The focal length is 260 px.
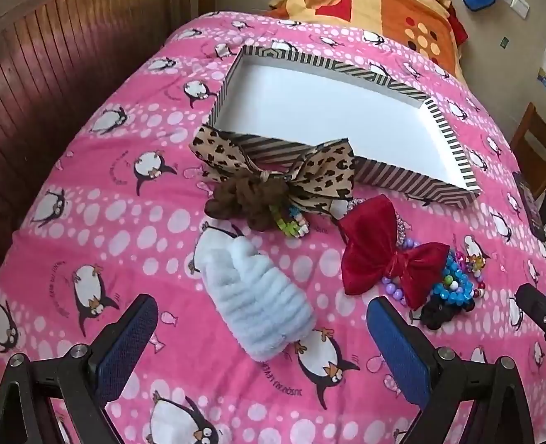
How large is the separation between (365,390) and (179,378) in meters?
0.139

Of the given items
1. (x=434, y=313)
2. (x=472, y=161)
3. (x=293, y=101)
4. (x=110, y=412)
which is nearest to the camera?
(x=110, y=412)

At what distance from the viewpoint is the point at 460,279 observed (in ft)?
0.674

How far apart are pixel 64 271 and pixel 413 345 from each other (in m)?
0.247

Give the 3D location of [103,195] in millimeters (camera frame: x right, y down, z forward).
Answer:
(-161, -27, 205)

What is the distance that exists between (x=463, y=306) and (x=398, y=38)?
620mm

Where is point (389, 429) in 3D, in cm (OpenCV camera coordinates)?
(9.7, 16.5, 13.8)

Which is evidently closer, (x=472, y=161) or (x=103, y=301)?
(x=103, y=301)

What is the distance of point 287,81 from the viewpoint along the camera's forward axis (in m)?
0.340

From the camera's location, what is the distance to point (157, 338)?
15.7 centimetres

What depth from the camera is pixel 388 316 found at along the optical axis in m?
0.092

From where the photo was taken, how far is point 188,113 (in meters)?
0.277

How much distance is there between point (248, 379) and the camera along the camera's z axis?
15.3cm

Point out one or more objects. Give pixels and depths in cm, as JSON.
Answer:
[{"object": "brown scrunchie", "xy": [248, 203], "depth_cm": 18.4}, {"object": "striped box", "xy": [410, 178], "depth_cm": 23.8}, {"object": "pale blue fuzzy scrunchie", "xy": [261, 303], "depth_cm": 14.6}, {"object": "leopard print bow", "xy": [324, 173], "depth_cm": 20.2}, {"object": "pink penguin blanket", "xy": [107, 215], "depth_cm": 19.6}]

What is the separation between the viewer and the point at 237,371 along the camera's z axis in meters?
0.155

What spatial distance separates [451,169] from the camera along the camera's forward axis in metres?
0.298

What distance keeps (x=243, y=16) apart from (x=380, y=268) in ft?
1.943

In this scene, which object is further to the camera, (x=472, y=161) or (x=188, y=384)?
(x=472, y=161)
